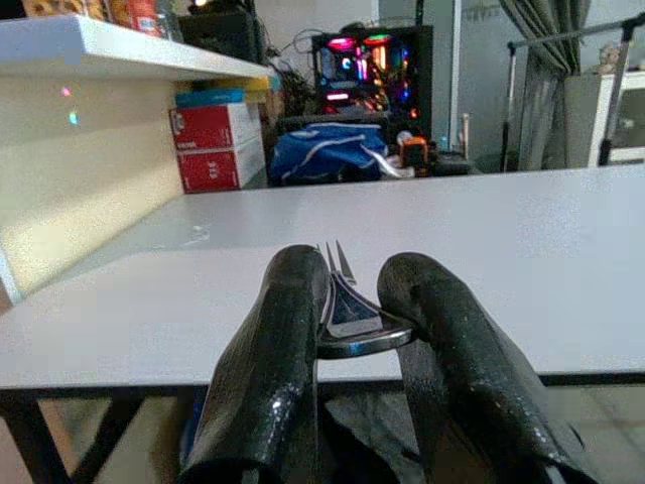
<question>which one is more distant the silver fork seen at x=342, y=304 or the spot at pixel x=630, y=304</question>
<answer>The spot at pixel x=630, y=304 is further.</answer>
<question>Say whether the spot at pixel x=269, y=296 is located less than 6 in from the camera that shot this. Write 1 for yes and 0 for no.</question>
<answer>1</answer>
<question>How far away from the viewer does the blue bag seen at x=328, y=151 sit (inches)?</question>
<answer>That's 39 in.</answer>
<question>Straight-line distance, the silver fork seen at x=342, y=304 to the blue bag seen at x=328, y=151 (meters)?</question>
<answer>I get 0.91 m.</answer>
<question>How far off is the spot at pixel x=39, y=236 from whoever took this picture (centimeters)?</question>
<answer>Somewhere near 55 cm.</answer>
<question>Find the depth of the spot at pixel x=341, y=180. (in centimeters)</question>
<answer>It's 104 cm away.</answer>
